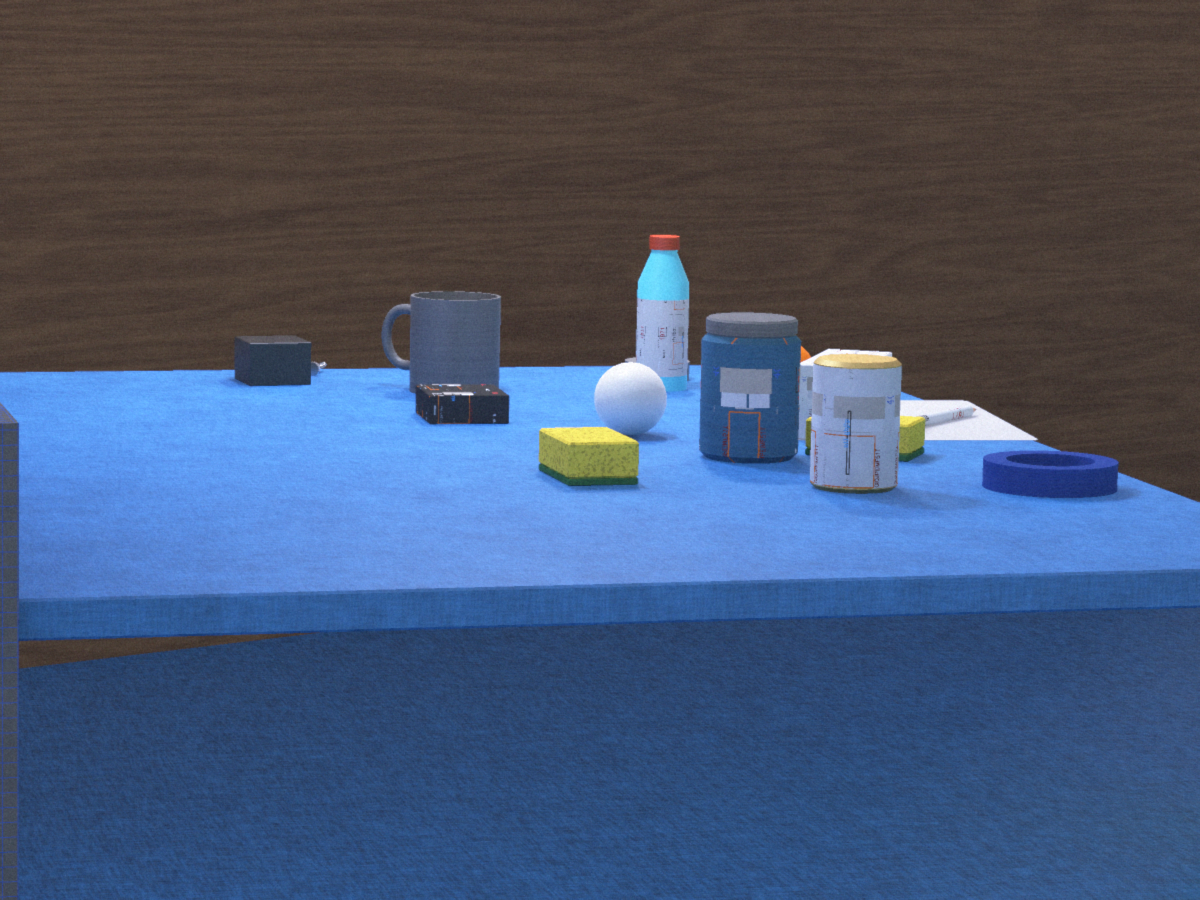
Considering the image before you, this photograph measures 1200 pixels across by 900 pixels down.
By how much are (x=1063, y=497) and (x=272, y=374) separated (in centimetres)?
96.1

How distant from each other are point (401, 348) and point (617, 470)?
3958mm

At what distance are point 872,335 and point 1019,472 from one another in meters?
4.693

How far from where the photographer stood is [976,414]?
375.5cm

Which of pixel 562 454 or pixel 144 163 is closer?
pixel 562 454

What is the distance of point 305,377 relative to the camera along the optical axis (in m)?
3.872

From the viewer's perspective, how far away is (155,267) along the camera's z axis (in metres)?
6.821

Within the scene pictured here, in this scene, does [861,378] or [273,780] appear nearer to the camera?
[861,378]

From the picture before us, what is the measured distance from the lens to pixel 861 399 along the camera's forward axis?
321.1 cm

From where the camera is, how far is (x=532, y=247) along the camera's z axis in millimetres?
7339

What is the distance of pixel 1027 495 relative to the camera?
323.2 cm

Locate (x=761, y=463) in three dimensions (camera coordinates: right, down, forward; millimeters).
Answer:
(142, 12, 3391)

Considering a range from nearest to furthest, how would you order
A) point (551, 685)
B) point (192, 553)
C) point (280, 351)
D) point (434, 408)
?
point (192, 553) → point (434, 408) → point (280, 351) → point (551, 685)

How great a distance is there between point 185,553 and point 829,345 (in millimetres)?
5053

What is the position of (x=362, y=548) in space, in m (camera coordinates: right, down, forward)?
(-0.178, 0.074, 2.898)

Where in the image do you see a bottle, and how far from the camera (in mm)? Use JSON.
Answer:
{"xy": [664, 314], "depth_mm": 3873}

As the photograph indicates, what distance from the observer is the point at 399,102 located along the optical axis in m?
7.106

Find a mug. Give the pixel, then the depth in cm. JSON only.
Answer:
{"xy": [449, 338], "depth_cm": 379.6}

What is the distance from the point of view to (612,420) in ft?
11.586
